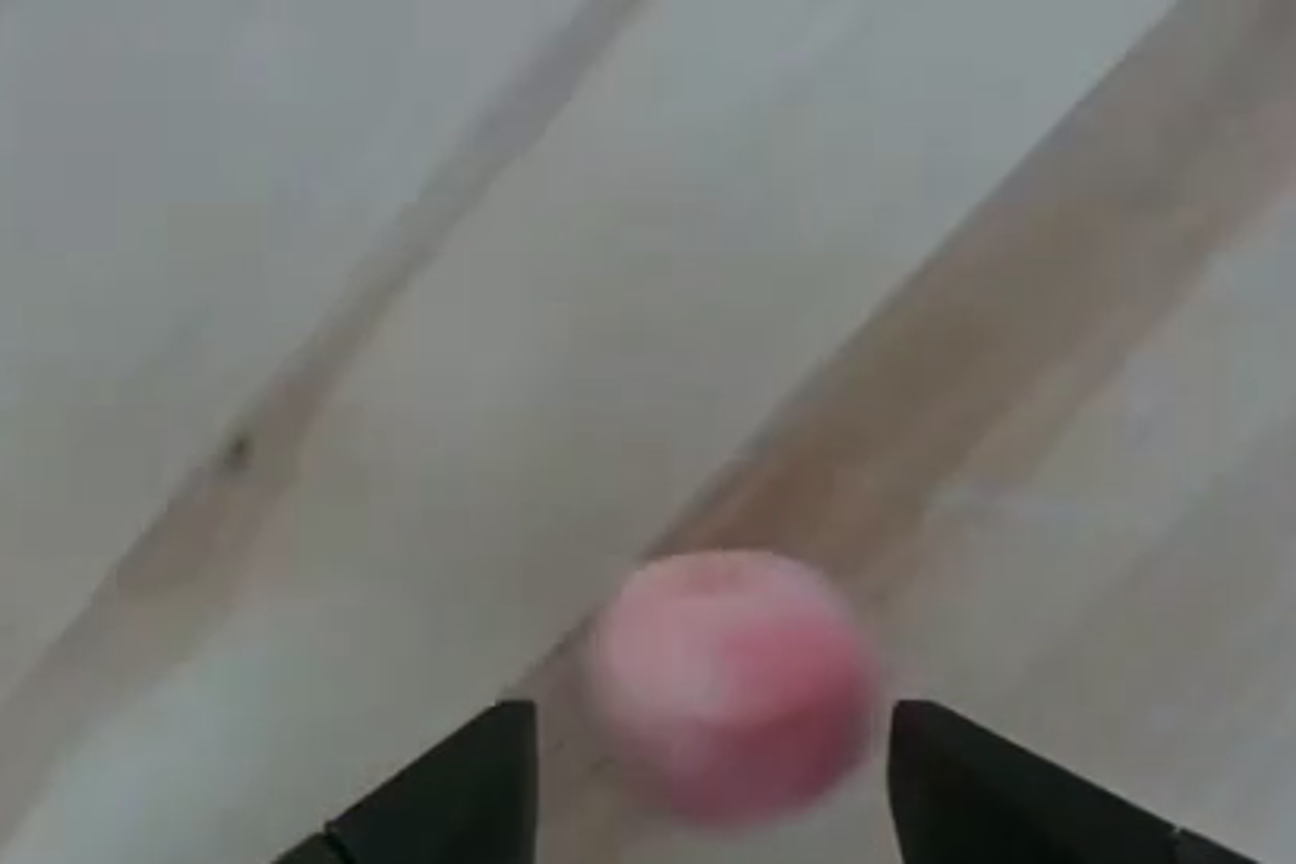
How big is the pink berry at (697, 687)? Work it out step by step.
Physical size: about 3.8 cm
Endpoints: (584, 687), (878, 687)
Apparent size = 878 - 584 = 294 px
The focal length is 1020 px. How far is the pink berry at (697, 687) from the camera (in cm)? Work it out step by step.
Distance = focal length * physical size / apparent size = 1020 * 3.8 / 294 = 13.2 cm
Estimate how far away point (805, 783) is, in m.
0.130
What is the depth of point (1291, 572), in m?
0.131
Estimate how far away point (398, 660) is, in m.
0.133
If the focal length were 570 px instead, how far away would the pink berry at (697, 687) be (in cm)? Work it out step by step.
Distance = focal length * physical size / apparent size = 570 * 3.8 / 294 = 7.4 cm
